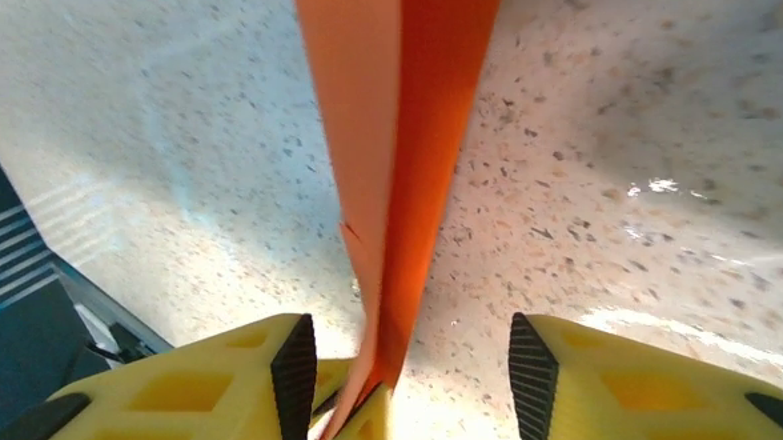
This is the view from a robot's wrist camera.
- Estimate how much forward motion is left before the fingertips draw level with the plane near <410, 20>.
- The plane near <410, 20>: 4.5 centimetres.
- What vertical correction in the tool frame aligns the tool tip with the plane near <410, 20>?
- Shift 4.6 centimetres up.
